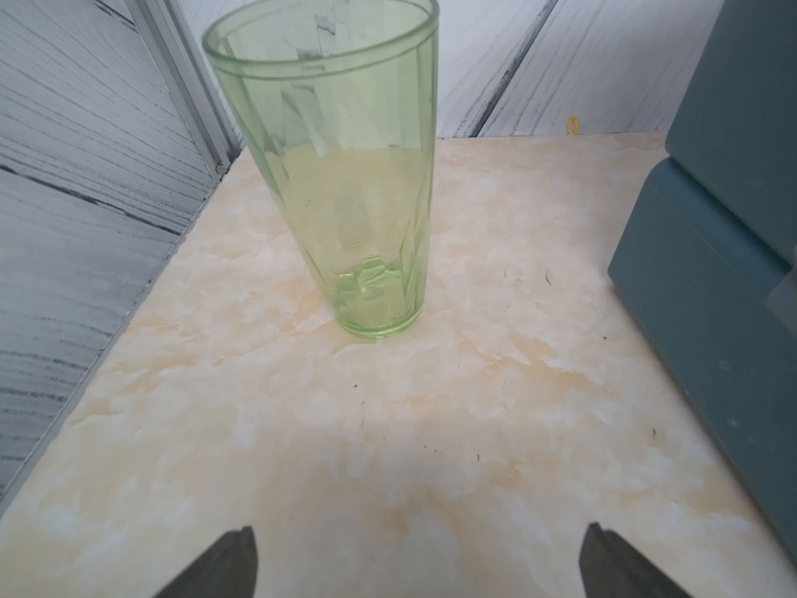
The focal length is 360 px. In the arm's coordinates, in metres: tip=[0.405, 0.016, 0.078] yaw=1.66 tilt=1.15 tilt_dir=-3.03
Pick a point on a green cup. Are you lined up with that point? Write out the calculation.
Green cup: pixel (357, 87)
Going straight down, the gripper lands at: (415, 575)
Error right in the image ≈ -0.012 m
Error up in the image ≈ 0.106 m
Image right, in the arm's axes = (cos(yaw), sin(yaw)) = (cos(1.66), sin(1.66)) = (-0.089, 0.996)
Image up, in the arm's axes = (-sin(yaw), cos(yaw)) = (-0.996, -0.089)
Move = error right · image right + error up · image up = -0.012 · (-0.089, 0.996) + 0.106 · (-0.996, -0.089) = (-0.105, -0.021) m
Goal = tip + move = (0.405, 0.016) + (-0.105, -0.021) = (0.300, -0.005) m
Distance to move = √((-0.105)² + (-0.021)²) = 0.107 m
Lined up (within 0.02 m)? 0.107 ≥ 0.02, so no
